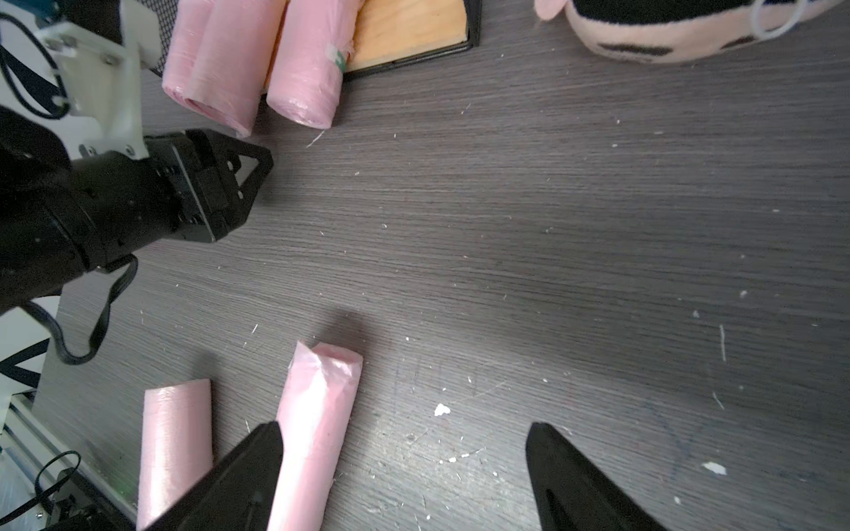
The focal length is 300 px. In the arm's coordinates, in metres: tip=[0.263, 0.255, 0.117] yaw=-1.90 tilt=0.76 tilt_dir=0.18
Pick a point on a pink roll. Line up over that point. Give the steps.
Pink roll: at (178, 408)
Spot straight below the gripper: (481, 383)
Error right in the picture: about -0.250 m
Error up in the picture: about -0.033 m
Picture right, in the arm's axes = (cos(yaw), sin(yaw)) = (cos(-1.90), sin(-1.90)) = (-0.323, -0.946)
Picture up, in the arm's axes = (-sin(yaw), cos(yaw)) = (0.946, -0.323)
Move = error right * picture right + error up * picture up = -0.250 * (-0.323, -0.946) + (-0.033) * (0.946, -0.323) = (0.050, 0.247) m
Target = tip + move = (0.263, 0.255) + (0.050, 0.247) = (0.313, 0.502) m
Length of the move = sqrt(0.050^2 + 0.247^2) = 0.252 m
Lined up before moving (within 0.02 m)? 0.252 >= 0.02, so no
